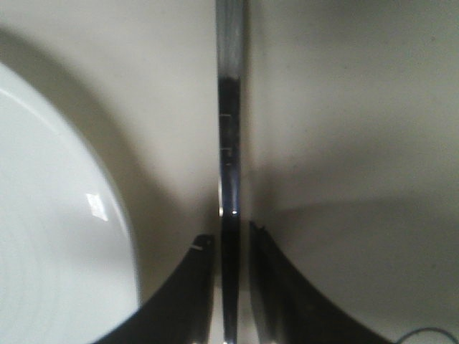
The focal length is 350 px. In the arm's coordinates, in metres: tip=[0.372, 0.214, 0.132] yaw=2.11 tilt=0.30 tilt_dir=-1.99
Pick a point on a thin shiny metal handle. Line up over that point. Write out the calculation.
Thin shiny metal handle: at (230, 269)
Where the gripper would land: (239, 252)
Gap right in the image ≈ -0.003 m
Gap up in the image ≈ -0.007 m
Image right, in the arm's axes = (cos(yaw), sin(yaw)) = (cos(2.11), sin(2.11)) = (-0.513, 0.858)
Image up, in the arm's axes = (-sin(yaw), cos(yaw)) = (-0.858, -0.513)
Move = gap right × image right + gap up × image up = -0.003 × (-0.513, 0.858) + (-0.007) × (-0.858, -0.513) = (0.008, 0.001) m
Target = tip + move = (0.372, 0.214) + (0.008, 0.001) = (0.380, 0.215) m
Length of the move = √(0.008² + 0.001²) = 0.008 m
Lined up before moving (within 0.02 m)? 0.008 < 0.02, so yes
